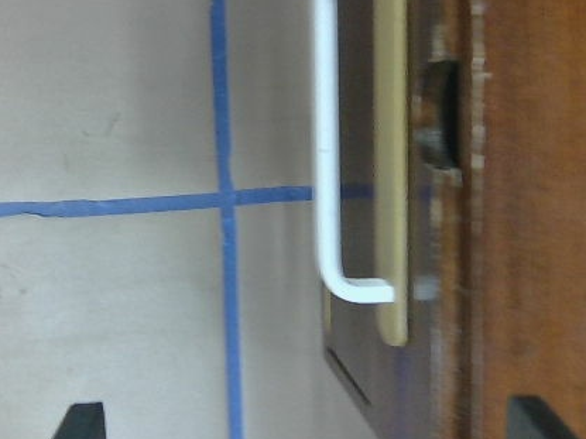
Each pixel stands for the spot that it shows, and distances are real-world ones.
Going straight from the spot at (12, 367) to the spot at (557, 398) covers 0.324 meters.
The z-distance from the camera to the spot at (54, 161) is 0.400 meters.
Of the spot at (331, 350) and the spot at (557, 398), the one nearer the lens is the spot at (557, 398).
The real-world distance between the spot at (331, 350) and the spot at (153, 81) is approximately 0.209 meters.
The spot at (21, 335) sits 0.415 meters from the camera.
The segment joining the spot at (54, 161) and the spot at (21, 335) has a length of 0.114 meters.
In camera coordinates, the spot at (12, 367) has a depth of 0.417 meters.
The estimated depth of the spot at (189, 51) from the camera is 0.406 meters.
